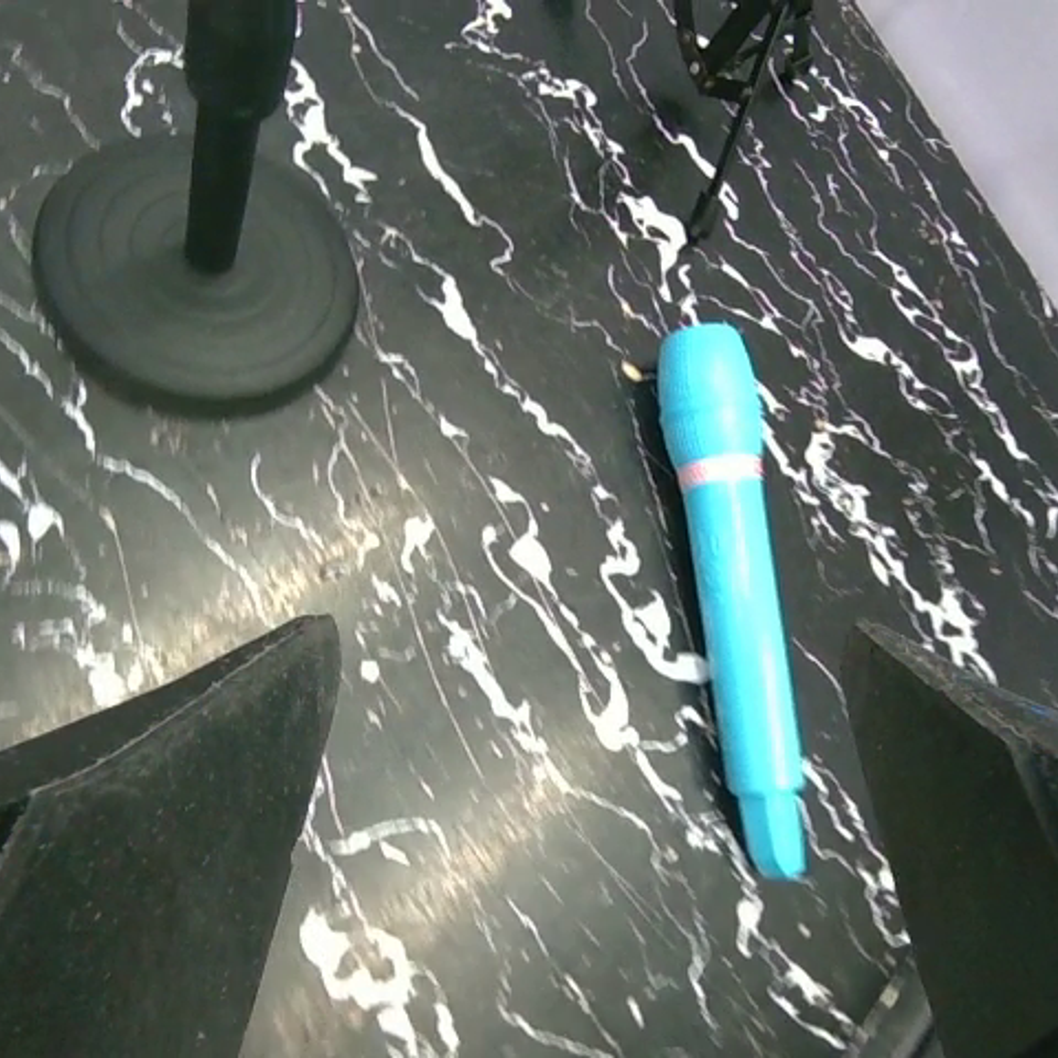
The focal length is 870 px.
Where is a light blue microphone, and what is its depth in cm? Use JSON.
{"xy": [713, 417], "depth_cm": 36.7}
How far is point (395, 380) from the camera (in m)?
0.347
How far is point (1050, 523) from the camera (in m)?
0.517
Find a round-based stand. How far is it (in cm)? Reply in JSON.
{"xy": [243, 336], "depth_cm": 30.7}
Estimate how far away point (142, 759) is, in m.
0.087
